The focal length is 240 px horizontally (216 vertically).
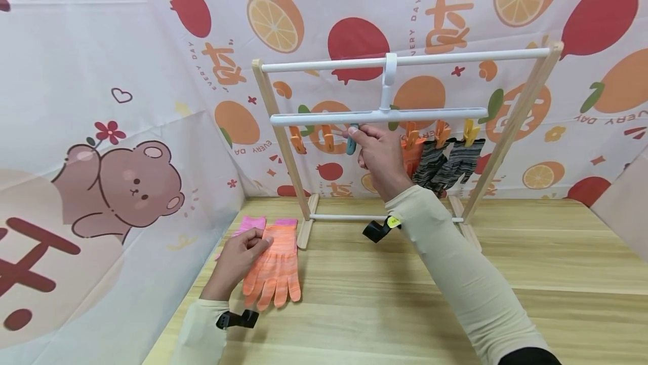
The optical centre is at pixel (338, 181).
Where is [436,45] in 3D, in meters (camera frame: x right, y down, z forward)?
(0.177, -0.274, 0.432)

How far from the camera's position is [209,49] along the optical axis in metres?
0.48

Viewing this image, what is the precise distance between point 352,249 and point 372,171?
32.0cm

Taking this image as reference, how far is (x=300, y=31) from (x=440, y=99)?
1.033 feet

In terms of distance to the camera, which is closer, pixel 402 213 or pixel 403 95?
pixel 402 213

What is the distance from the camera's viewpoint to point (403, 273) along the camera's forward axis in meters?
0.53

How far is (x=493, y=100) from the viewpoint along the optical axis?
1.656 feet

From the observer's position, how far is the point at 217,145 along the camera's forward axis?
0.59 meters

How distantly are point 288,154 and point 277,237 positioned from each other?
0.19 m

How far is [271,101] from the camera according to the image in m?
0.42

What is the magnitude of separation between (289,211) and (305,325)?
0.36 meters

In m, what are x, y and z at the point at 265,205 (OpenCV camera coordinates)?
(-0.236, 0.086, 0.767)

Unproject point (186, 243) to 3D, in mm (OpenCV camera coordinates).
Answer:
(-372, 166, 580)

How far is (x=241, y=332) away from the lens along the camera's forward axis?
45.6 cm

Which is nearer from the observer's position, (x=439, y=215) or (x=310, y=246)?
(x=439, y=215)

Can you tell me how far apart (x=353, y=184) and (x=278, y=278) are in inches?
14.03

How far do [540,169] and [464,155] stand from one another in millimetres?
322

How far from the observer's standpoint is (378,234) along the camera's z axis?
0.32 metres

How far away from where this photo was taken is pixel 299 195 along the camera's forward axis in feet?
1.93

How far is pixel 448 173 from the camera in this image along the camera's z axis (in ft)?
1.66

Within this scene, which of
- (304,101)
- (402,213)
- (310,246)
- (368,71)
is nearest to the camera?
(402,213)

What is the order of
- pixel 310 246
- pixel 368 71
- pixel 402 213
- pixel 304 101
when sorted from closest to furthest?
1. pixel 402 213
2. pixel 368 71
3. pixel 304 101
4. pixel 310 246

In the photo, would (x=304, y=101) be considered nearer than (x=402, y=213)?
No
